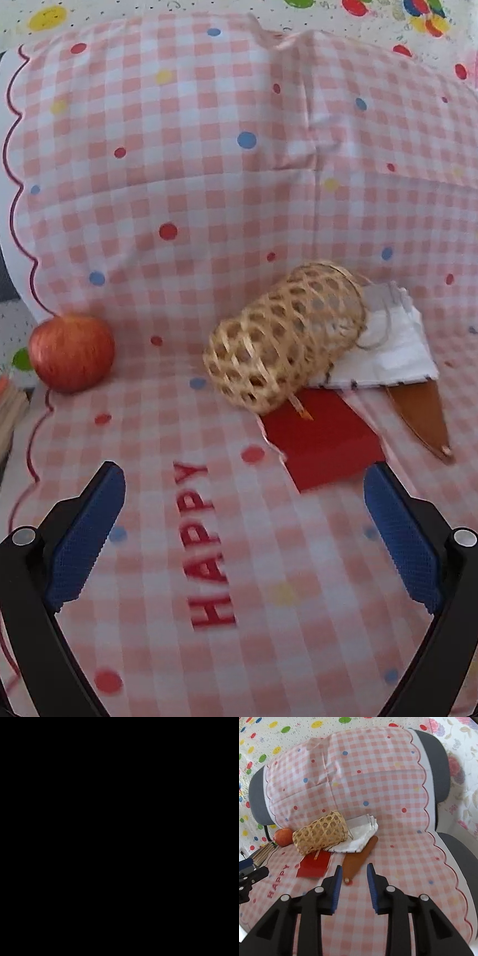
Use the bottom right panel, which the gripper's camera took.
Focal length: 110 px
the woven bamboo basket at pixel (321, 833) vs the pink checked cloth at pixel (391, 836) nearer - The woven bamboo basket.
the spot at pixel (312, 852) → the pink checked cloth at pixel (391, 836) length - 22.9 centimeters.
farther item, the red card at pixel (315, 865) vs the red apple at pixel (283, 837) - The red apple.
